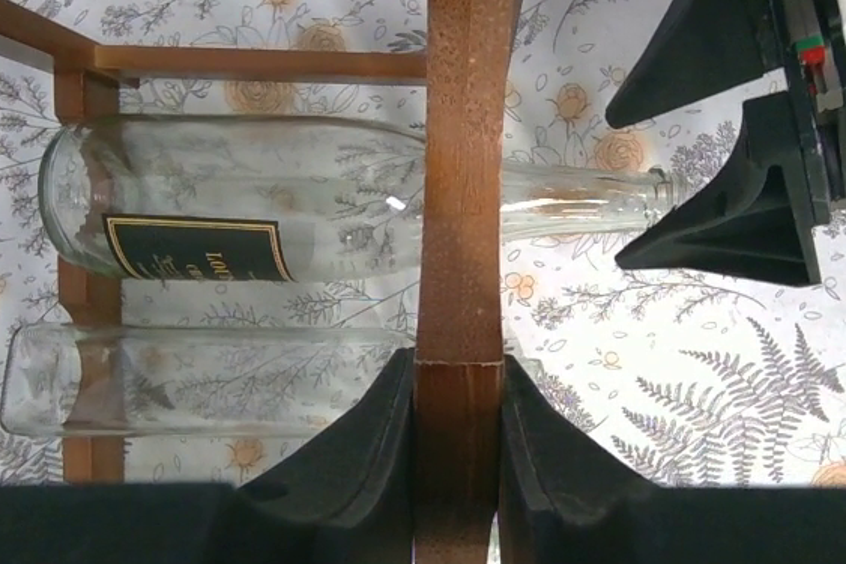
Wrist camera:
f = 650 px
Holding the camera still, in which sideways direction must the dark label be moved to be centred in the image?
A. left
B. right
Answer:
B
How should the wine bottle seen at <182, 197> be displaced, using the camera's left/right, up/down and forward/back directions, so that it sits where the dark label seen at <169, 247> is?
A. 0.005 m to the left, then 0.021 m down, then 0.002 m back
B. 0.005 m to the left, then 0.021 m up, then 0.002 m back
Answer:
A
